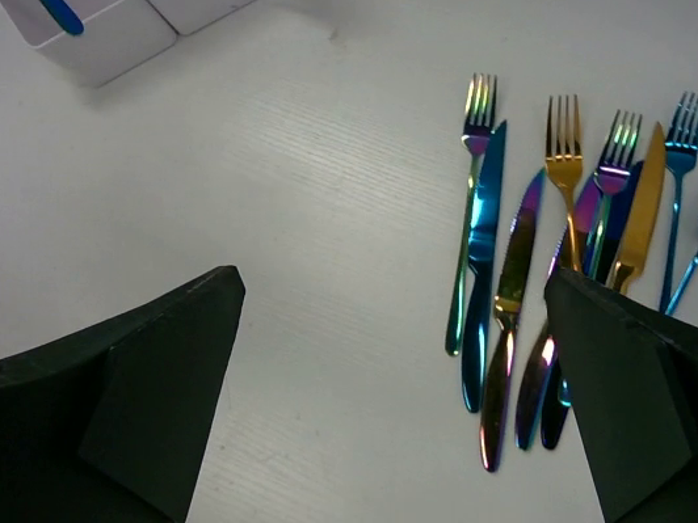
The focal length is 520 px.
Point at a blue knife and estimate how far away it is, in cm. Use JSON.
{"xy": [490, 185], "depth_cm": 38.8}
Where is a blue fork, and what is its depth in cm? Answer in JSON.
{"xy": [688, 122], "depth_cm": 38.0}
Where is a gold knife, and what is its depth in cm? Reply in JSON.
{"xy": [638, 233], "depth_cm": 36.3}
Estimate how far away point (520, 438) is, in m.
0.34
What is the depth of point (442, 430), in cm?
35.2
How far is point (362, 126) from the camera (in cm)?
41.6
